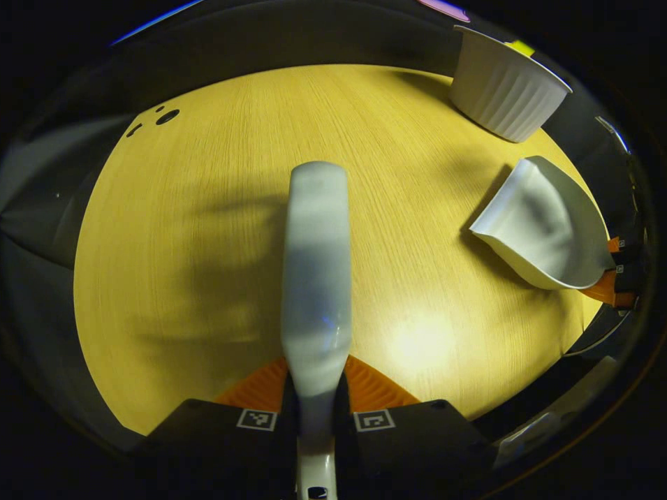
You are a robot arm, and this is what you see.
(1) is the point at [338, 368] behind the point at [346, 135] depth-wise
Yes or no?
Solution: No.
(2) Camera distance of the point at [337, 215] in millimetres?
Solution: That's 109 millimetres.
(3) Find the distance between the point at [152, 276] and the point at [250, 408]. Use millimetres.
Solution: About 187 millimetres.
